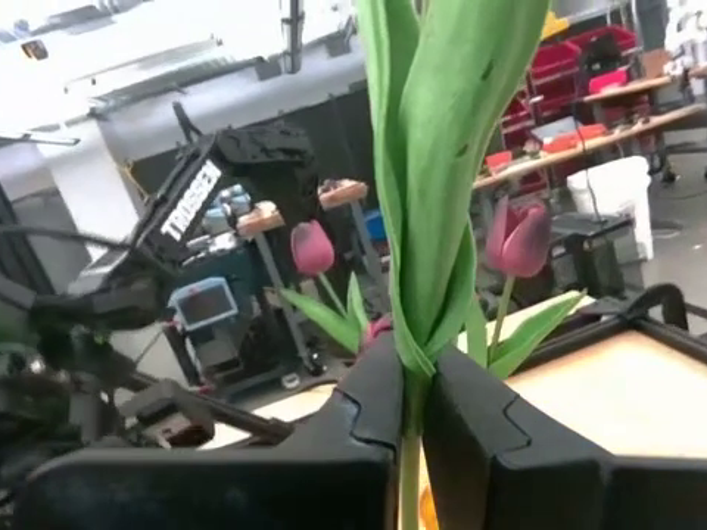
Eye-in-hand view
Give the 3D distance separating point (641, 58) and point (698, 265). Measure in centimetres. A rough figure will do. 187
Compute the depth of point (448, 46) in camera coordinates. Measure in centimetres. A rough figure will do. 7
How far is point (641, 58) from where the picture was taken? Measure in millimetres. 3536
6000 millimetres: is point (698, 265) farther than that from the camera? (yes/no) no
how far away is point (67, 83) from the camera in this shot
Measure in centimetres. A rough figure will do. 411
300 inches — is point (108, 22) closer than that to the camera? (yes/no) yes
